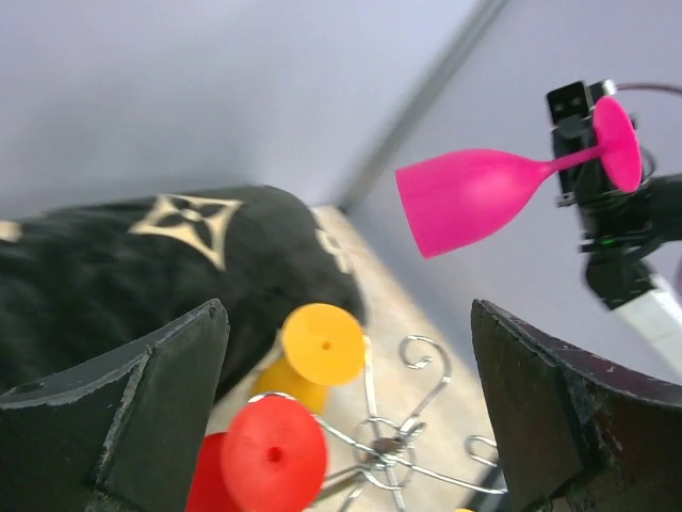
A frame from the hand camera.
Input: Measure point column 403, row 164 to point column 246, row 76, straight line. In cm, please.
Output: 51.9 cm
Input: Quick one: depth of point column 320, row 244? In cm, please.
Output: 67.5 cm
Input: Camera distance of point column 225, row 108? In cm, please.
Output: 65.4 cm
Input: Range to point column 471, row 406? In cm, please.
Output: 90.7 cm
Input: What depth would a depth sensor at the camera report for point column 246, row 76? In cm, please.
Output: 62.9 cm
